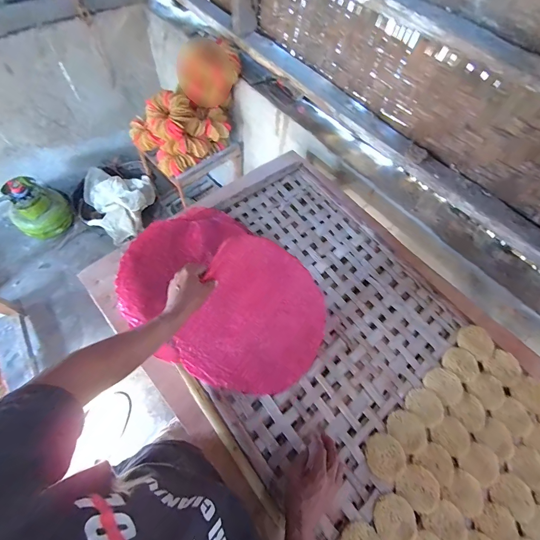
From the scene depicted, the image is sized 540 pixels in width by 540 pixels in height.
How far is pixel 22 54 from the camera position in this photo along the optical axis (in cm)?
119.7

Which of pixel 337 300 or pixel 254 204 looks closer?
pixel 337 300

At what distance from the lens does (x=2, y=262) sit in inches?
58.70

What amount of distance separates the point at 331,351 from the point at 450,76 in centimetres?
72.6

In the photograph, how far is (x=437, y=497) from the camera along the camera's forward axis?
570 mm

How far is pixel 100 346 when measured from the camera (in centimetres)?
44.1

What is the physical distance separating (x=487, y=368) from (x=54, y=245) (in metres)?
1.850

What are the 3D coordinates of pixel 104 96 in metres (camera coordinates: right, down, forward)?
(-0.813, -0.852, 1.482)

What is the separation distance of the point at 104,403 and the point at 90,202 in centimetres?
98.9

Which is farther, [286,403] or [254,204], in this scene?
[254,204]

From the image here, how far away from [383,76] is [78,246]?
1.586m

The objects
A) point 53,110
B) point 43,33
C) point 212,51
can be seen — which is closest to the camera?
point 212,51

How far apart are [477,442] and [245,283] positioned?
23.13 inches

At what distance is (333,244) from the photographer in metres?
0.830

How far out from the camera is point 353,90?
3.058 ft

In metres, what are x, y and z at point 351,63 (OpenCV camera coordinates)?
(0.240, -0.608, 0.884)

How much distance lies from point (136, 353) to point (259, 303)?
0.919ft

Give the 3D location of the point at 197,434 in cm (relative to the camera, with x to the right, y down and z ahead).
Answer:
(-15.7, 35.7, 64.8)

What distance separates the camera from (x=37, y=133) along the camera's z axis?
4.605 feet

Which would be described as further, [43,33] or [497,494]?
[43,33]

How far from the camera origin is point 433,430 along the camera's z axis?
0.620 m

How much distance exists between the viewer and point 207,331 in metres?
0.642

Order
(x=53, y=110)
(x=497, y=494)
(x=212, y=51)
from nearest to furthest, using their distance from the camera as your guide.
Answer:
1. (x=497, y=494)
2. (x=212, y=51)
3. (x=53, y=110)
